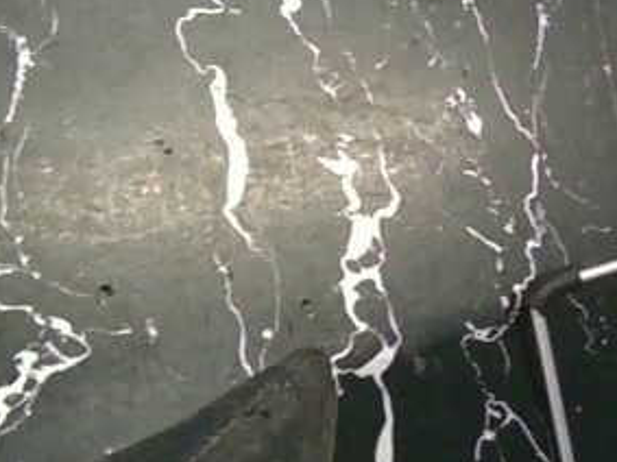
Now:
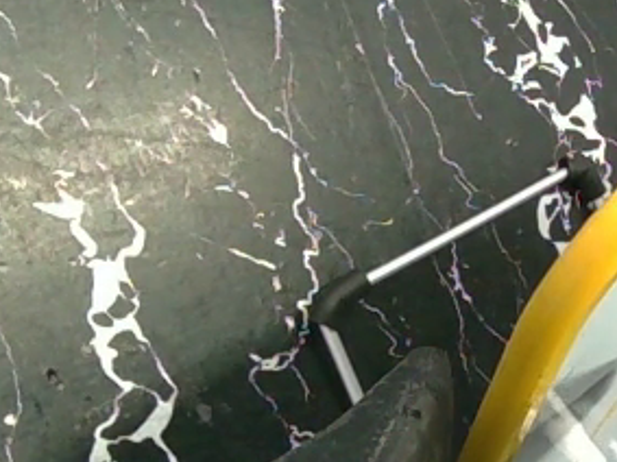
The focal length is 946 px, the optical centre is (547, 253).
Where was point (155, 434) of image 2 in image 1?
[376, 374]
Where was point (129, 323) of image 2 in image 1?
[373, 273]
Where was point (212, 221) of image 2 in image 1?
[456, 199]
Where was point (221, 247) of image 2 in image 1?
[459, 223]
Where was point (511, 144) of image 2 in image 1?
out of view
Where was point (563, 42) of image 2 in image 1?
out of view
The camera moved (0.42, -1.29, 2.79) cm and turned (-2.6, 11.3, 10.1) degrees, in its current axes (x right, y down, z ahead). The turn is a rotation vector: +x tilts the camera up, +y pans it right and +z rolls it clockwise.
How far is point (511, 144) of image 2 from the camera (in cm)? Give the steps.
Same point in image 1: out of view, so can't triangulate
Estimated depth ≈ 41.0 cm
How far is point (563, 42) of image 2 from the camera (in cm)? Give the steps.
Same point in image 1: out of view, so can't triangulate
Estimated depth ≈ 43.7 cm
